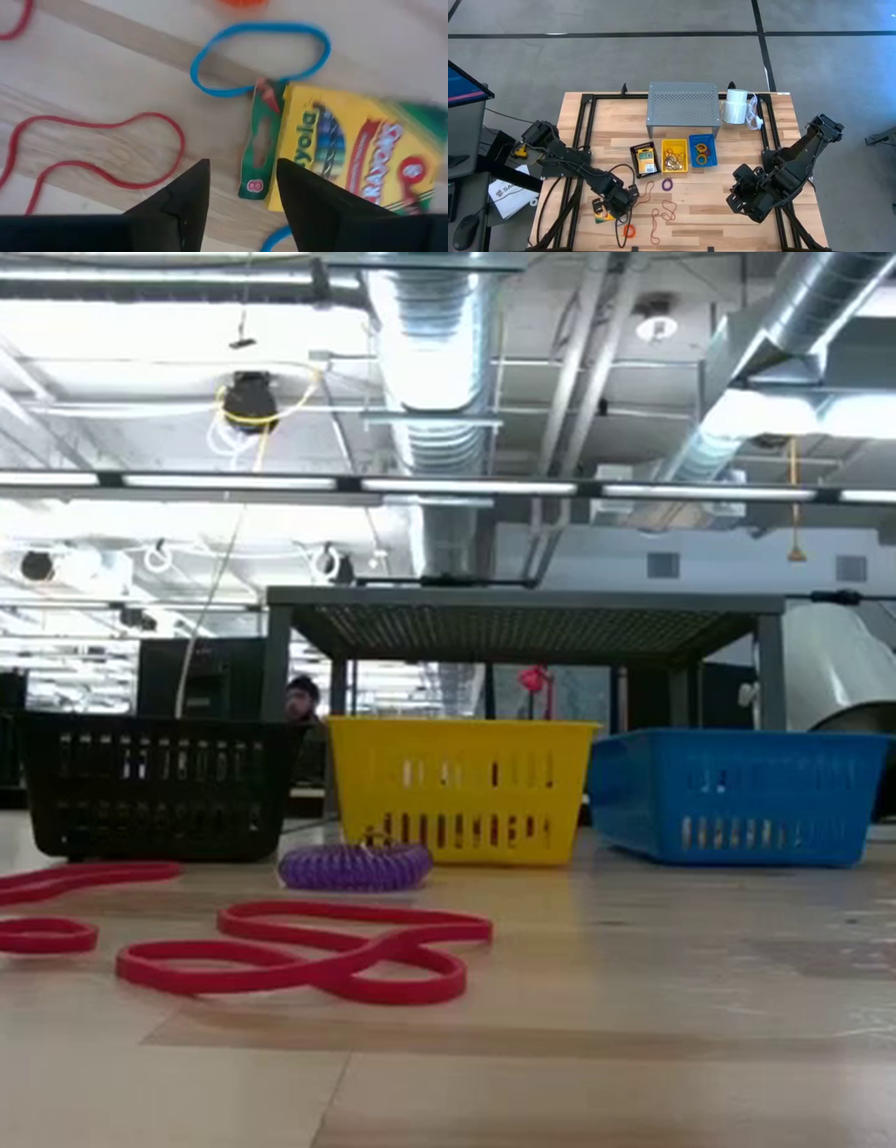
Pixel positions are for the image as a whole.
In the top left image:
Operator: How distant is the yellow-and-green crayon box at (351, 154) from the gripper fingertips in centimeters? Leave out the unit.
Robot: 6.2
